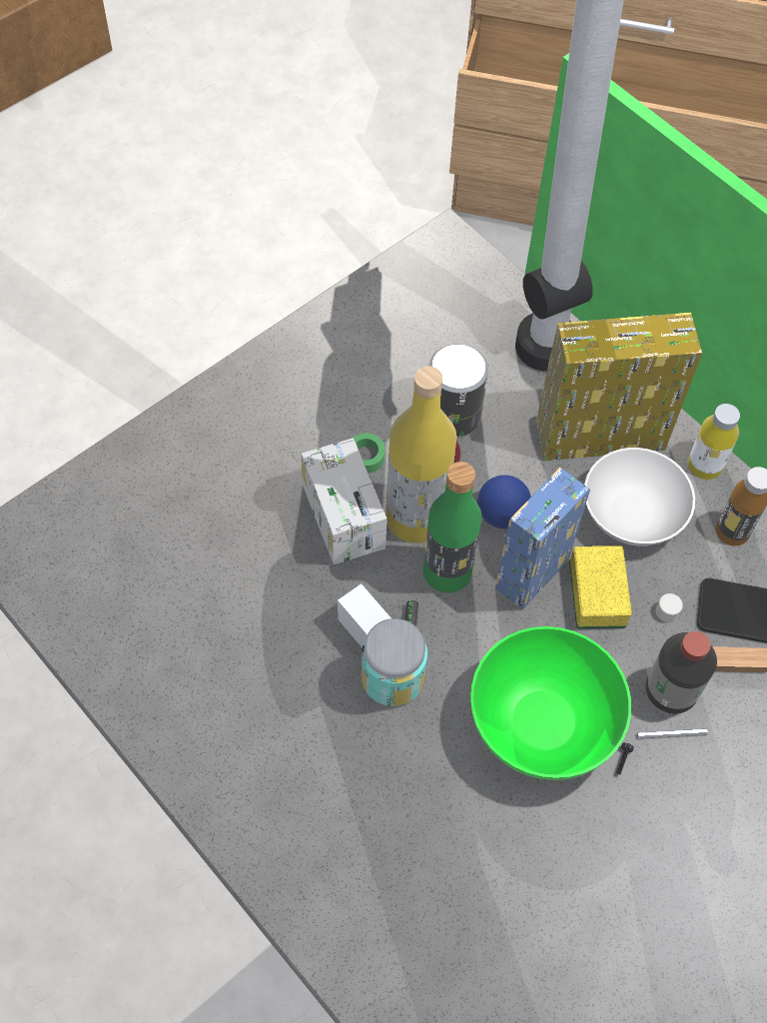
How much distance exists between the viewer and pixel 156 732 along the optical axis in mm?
1561

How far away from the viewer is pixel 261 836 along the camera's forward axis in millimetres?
1504

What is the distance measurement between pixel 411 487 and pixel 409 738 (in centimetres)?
28.9

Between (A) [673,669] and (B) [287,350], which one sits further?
(B) [287,350]

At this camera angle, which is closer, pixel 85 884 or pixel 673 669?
pixel 673 669

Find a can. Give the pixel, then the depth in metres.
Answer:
(461, 385), 1.674 metres

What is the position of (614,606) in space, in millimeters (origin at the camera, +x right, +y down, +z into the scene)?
(272, 112, 1609)

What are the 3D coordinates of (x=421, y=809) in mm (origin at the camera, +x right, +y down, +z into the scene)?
(43, 333, 1524)

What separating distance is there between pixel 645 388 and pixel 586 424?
9.2 centimetres

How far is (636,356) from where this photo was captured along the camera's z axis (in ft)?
5.167

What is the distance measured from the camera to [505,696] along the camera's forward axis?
5.197 ft

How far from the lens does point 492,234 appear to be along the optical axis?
2.994 meters

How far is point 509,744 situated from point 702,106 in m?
1.568

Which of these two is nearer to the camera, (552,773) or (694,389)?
(552,773)

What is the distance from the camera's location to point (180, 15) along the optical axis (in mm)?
3310

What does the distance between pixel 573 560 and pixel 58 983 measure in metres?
1.168

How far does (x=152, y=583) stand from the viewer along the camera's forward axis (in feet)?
5.424

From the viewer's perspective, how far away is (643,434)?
172.3cm
